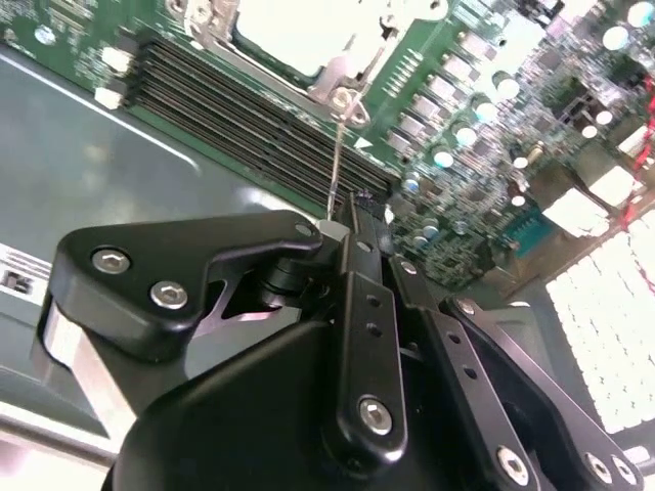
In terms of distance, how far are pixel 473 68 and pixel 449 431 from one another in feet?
0.500

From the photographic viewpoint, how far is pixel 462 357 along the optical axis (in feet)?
0.290

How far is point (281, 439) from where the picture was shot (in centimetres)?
6.2

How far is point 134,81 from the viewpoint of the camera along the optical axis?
18.7 centimetres

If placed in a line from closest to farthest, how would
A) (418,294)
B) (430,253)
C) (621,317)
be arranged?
1. (418,294)
2. (621,317)
3. (430,253)

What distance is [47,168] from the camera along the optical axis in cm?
22.9

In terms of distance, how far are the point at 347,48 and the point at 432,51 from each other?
0.121ft

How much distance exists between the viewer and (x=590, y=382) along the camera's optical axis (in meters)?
0.155

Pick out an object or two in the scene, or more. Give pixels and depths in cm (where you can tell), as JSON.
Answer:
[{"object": "cpu cover", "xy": [324, 70], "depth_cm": 17.6}, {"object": "thin wire locking lever", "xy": [338, 152]}]

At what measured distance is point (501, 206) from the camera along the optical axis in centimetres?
21.6

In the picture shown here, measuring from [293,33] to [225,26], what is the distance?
2.9cm

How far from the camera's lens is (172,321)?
0.069 m

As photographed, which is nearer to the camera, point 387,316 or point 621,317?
point 387,316

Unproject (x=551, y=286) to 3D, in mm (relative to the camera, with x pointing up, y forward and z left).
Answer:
(-22, 195, -109)

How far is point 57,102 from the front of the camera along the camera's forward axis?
0.663ft

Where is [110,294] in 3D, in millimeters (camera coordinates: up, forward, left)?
(-9, 68, 37)

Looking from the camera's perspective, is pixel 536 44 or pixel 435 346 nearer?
pixel 435 346

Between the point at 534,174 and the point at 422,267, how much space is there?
0.083 meters
